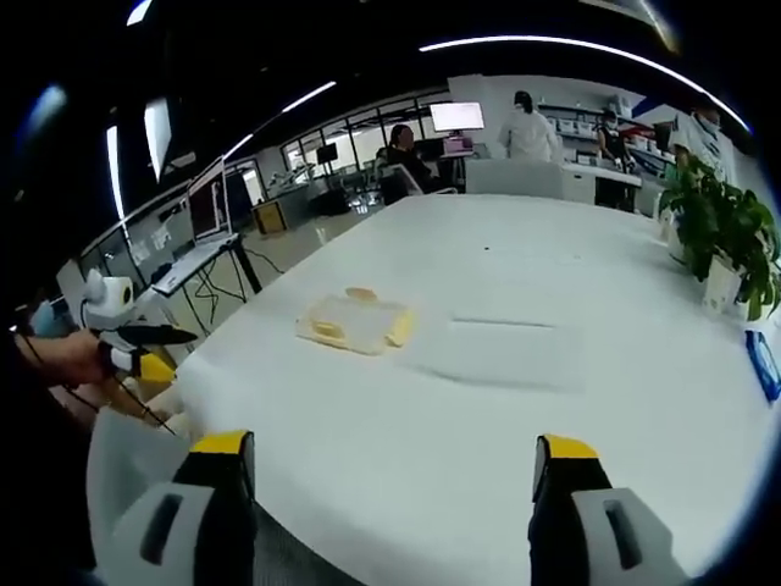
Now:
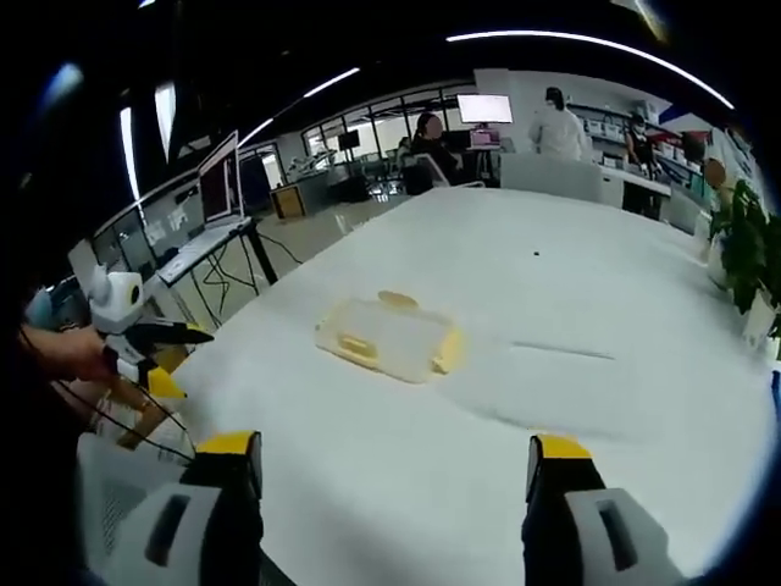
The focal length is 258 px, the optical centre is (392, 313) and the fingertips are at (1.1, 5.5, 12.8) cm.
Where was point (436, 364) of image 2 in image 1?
[390, 339]
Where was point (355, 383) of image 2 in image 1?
[326, 360]
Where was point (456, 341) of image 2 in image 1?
[408, 321]
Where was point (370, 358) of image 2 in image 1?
[338, 338]
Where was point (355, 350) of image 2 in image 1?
[327, 333]
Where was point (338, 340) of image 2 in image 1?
[313, 327]
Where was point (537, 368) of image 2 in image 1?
[479, 337]
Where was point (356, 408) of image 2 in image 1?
[327, 377]
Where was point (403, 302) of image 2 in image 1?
[365, 295]
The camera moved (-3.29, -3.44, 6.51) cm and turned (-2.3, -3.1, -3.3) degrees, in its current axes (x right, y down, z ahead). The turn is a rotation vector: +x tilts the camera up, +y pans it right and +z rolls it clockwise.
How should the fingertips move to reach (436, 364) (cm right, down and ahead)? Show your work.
Same point in image 1: (390, 339)
Lens distortion: small
With the camera's turn undone = (390, 339) rotated by (2.3, 3.1, 3.3) degrees = (403, 329)
Disparity in y = 329 − 364 = -35 px
Pixels from centre = 329 − 313 = 16 px
Depth = (focal length × move down − pixels from centre × move ahead) ÷ disparity = (258 × (-3.44) − 16 × 6.51) ÷ (-35) = (-887.52 − 104.16) ÷ (-35) = -991.68 ÷ (-35) = 28.3 cm
Right of the camera = (x − centre x) × depth ÷ focal length = (436 − 392) × 28.3 ÷ 258 = 4.8 cm
Down from the camera = (y − centre y) × depth ÷ focal length = (364 − 313) × 28.3 ÷ 258 = 5.6 cm
From the fingertips = (right, down, depth) − fingertips = (4.8, 5.6, 28.3) − (1.1, 5.5, 12.8) = (3.7, 0.1, 15.5) cm
Between the fingers? no
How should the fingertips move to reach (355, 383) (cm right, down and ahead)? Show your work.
Same point in image 1: (326, 360)
Lens distortion: small
With the camera's turn undone = (326, 360) rotated by (2.3, 3.1, 3.3) degrees = (339, 345)
Disparity in y = 345 − 383 = -38 px
Pixels from centre = 345 − 313 = 32 px
Depth = (focal length × move down − pixels from centre × move ahead) ÷ disparity = (258 × (-3.44) − 32 × 6.51) ÷ (-38) = (-887.52 − 208.32) ÷ (-38) = -1095.84 ÷ (-38) = 28.8 cm
Right of the camera ≈ -4.3 cm
Down from the camera ≈ 8.1 cm
From the fingertips = (right, down, depth) − fingertips = (-4.3, 8.1, 28.8) − (1.1, 5.5, 12.8) = (-5.4, 2.6, 16.0) cm
Between the fingers? no
